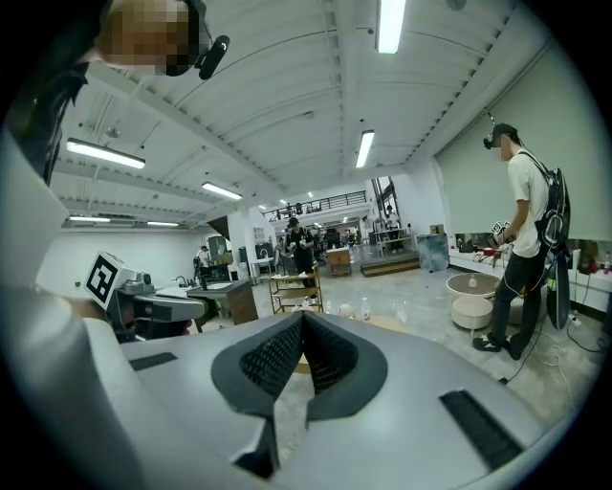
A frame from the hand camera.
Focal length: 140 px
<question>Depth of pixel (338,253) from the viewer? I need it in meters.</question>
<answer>~3.81 m</answer>
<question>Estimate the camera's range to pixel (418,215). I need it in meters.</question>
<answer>~3.46 m</answer>
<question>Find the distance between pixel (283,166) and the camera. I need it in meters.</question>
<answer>~2.99 m</answer>
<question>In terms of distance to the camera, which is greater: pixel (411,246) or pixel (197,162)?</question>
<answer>pixel (411,246)</answer>
